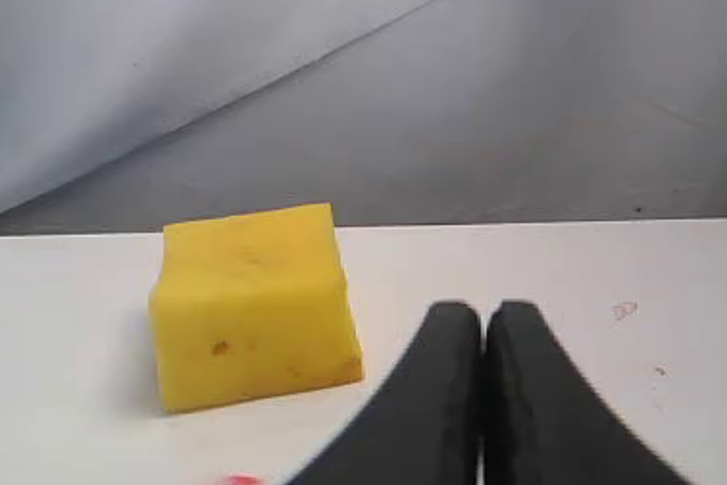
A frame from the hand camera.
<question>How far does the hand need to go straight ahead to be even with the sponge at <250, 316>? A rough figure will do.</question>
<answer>Roughly 34cm ahead of the tips.</answer>
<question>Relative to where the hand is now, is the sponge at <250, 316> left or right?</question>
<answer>Easy: left.</answer>
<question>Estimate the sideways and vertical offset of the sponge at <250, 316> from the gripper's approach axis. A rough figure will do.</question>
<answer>Shift 11cm left and 18cm down.</answer>
